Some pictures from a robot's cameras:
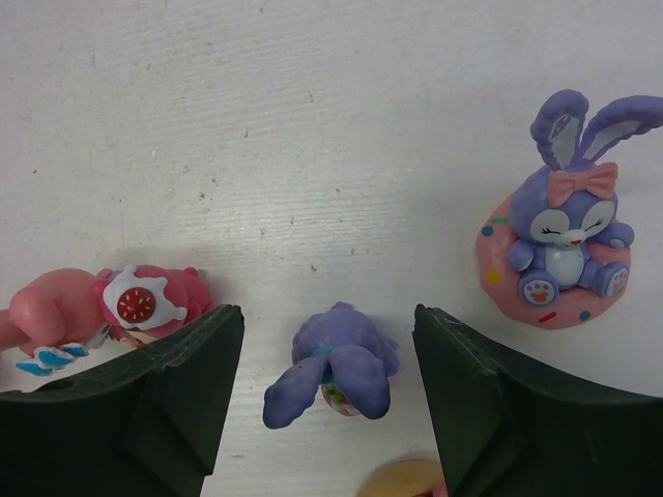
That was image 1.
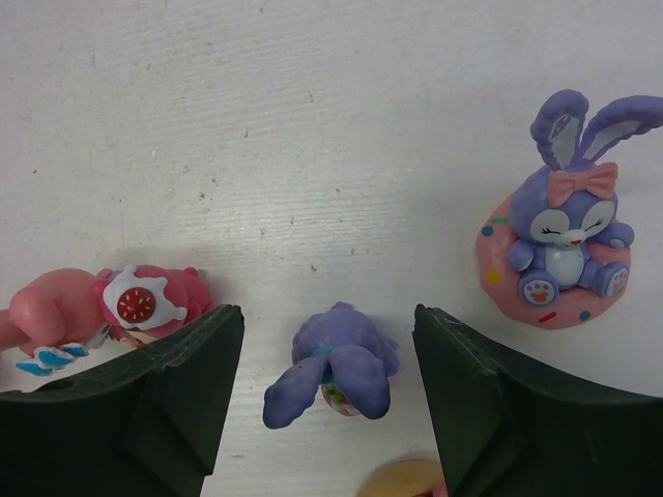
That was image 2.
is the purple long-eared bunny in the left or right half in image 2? Right
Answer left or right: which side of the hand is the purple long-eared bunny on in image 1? Right
